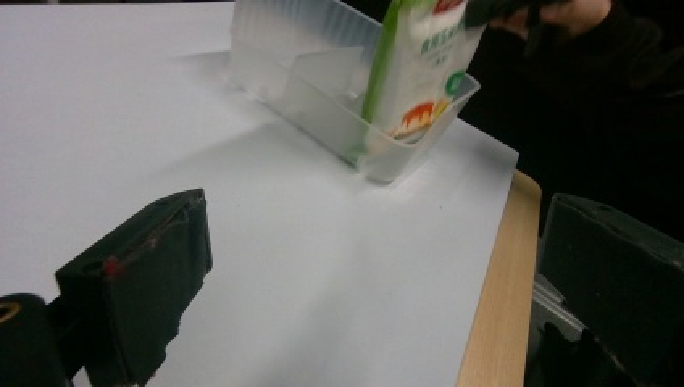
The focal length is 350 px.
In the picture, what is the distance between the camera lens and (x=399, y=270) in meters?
0.258

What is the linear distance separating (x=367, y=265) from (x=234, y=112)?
195mm

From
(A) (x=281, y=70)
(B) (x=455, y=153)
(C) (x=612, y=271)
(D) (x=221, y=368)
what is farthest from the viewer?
(B) (x=455, y=153)

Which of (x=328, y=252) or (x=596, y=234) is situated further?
(x=328, y=252)

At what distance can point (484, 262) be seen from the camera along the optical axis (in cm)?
29.9

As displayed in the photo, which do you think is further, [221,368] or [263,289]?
[263,289]

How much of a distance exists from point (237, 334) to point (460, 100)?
0.285 m

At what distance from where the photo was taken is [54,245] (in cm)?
18.4

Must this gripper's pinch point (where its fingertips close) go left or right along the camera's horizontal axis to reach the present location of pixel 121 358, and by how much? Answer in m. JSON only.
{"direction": "left", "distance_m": 0.047}

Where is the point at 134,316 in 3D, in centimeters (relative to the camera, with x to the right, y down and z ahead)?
(-3.7, 2.2, 6.1)

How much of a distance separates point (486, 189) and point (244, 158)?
267mm

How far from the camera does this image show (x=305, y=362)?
186mm

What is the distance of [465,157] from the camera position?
0.436m

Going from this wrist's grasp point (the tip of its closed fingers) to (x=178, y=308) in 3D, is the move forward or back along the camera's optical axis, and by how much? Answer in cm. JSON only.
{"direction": "back", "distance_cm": 3.9}

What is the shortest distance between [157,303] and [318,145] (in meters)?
0.282

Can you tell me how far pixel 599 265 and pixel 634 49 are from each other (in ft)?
1.299

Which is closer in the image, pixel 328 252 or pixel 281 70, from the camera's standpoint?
pixel 328 252

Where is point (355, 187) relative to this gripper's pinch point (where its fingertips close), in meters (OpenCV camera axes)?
(0.002, -0.013, 0.199)

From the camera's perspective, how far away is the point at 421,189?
34.9 centimetres

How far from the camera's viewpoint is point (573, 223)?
0.235ft

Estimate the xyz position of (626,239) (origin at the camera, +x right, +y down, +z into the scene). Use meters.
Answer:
(0.050, 0.008, 0.061)

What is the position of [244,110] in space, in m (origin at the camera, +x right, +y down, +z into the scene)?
(-0.096, -0.082, 0.343)

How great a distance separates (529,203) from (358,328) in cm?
32.9

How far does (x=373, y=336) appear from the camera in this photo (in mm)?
211

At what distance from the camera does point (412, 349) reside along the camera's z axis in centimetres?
21.3

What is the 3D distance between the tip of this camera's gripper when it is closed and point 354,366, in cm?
11.9

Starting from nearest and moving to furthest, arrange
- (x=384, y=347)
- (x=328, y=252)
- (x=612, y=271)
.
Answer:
(x=612, y=271), (x=384, y=347), (x=328, y=252)
